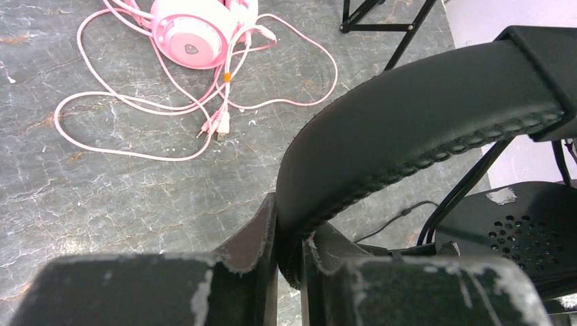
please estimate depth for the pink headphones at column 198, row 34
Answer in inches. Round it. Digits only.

14

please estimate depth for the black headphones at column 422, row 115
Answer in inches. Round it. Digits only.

3

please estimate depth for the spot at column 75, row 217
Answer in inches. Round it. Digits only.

13

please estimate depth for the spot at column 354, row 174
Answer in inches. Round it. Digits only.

3

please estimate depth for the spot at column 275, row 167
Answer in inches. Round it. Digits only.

18

